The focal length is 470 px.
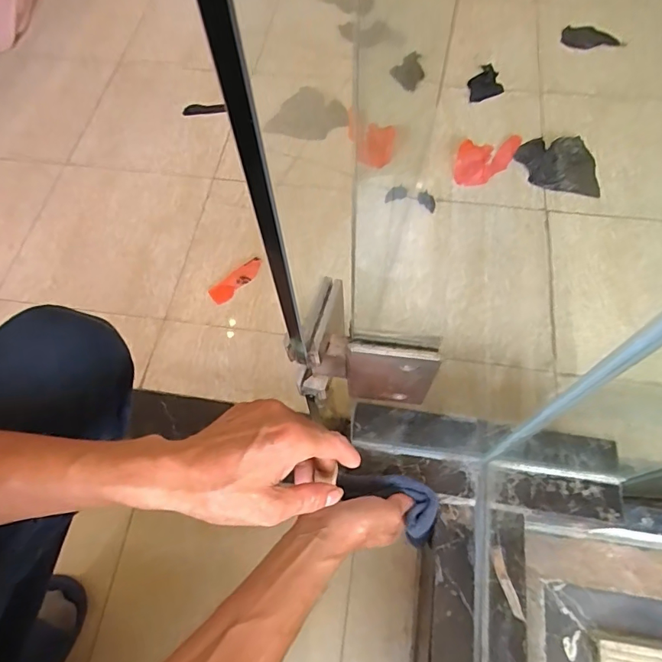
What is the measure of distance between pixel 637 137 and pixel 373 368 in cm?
86.0

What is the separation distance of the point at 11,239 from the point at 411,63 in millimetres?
823

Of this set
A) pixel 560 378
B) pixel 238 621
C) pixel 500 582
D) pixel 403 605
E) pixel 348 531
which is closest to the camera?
pixel 238 621

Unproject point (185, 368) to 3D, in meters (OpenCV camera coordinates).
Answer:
(-0.217, 0.056, 0.700)

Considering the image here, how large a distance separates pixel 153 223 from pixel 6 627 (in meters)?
0.606

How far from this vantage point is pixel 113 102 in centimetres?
94.5

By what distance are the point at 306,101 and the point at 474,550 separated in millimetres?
839

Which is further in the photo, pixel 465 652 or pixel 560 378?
pixel 560 378

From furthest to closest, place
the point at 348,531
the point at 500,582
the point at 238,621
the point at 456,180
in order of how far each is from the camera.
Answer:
1. the point at 456,180
2. the point at 500,582
3. the point at 348,531
4. the point at 238,621

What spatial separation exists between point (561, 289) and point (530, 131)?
1.125 feet

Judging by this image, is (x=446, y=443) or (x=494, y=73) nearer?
(x=446, y=443)

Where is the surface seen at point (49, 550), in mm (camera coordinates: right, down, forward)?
(-276, 214, 460)

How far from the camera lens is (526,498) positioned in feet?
1.629

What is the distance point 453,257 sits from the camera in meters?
0.764

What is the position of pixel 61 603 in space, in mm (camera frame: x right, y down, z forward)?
(-328, 332, 573)

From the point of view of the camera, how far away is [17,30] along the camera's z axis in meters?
1.048

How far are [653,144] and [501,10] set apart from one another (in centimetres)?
43.1

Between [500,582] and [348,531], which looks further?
[500,582]

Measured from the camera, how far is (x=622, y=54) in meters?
0.972

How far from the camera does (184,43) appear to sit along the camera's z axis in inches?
43.48

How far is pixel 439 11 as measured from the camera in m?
1.086

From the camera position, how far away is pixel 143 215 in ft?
2.726

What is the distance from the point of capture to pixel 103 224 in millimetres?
838
